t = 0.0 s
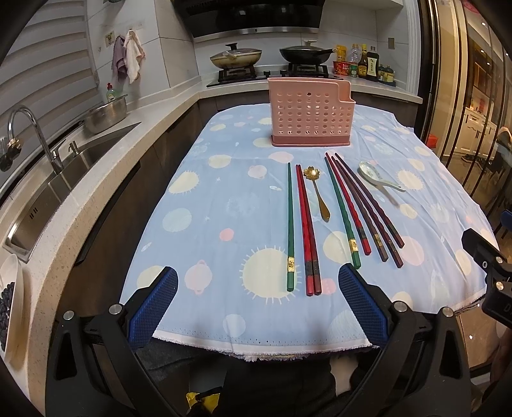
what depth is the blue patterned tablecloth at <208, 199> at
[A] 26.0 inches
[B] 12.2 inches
B
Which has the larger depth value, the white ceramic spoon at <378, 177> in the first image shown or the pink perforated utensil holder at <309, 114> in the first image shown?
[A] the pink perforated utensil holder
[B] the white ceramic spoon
A
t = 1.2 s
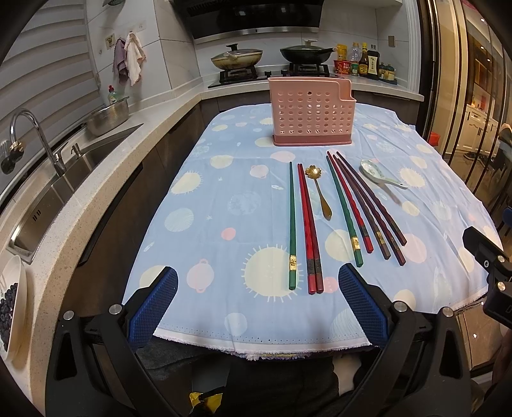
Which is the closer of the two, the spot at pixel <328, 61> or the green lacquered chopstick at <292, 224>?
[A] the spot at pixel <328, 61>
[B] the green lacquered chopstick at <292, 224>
B
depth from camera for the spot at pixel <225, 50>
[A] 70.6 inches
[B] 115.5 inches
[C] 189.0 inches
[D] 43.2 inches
D
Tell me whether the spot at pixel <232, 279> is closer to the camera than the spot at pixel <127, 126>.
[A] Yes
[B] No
A
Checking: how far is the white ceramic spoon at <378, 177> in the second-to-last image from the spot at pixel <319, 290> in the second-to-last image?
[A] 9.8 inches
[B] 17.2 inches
A
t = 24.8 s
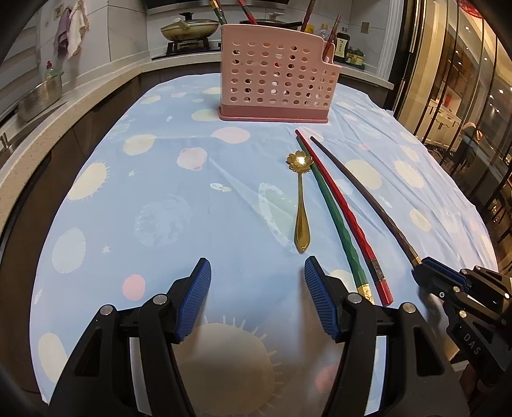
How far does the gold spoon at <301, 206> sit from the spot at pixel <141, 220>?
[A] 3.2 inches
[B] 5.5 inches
B
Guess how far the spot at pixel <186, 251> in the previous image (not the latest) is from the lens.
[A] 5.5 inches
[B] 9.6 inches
B
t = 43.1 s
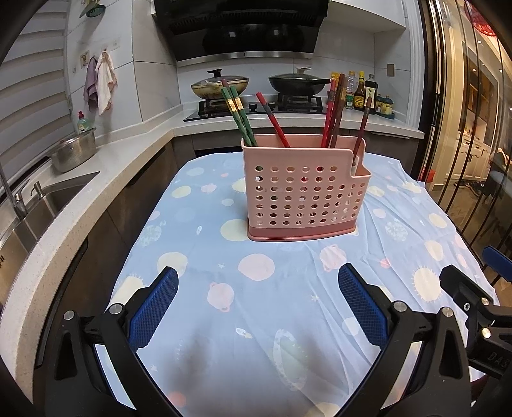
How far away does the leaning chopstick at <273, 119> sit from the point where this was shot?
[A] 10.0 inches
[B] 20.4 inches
A
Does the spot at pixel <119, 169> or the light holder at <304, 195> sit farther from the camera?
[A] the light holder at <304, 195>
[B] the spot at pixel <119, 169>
B
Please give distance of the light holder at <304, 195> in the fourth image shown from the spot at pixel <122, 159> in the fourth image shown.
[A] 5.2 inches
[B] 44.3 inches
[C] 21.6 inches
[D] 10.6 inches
C
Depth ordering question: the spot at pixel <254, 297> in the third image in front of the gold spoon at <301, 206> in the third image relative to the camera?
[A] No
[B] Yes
B
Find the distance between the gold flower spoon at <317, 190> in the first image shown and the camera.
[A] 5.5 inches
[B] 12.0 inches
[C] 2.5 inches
B
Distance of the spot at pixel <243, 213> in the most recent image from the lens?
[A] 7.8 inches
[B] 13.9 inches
B
